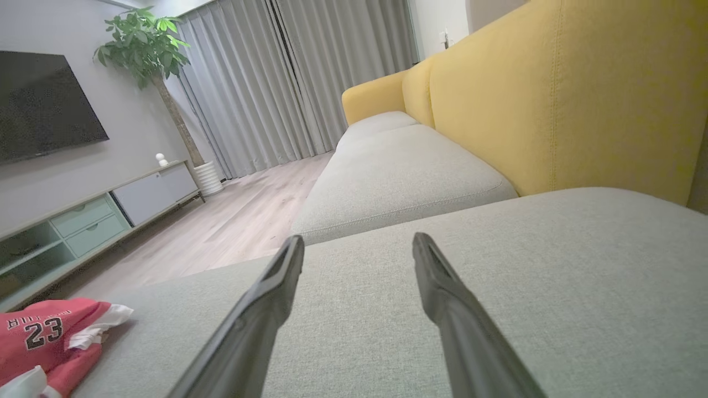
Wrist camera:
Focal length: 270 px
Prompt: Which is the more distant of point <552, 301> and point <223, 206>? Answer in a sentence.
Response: In this photo, of point <552, 301> and point <223, 206>, the more distant one is point <223, 206>.

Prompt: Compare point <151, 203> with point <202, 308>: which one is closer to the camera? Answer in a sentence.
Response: Checking point <151, 203> against point <202, 308>, the one with less depth is point <202, 308>.

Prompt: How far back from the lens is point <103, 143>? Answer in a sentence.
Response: From where the picture was taken, point <103, 143> is about 90.3 in away.

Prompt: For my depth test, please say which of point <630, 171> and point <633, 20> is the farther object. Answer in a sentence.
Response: In terms of distance to the camera, between point <630, 171> and point <633, 20> the larger belongs to point <630, 171>.

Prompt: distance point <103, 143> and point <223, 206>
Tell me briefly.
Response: The straight-line distance between point <103, 143> and point <223, 206> is 44.0 in.

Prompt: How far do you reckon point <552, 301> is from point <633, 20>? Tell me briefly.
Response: Between point <552, 301> and point <633, 20>, the distance is 19.6 in.

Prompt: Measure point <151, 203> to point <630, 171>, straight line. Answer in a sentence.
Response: The real-world distance between point <151, 203> and point <630, 171> is approximately 112.0 in.

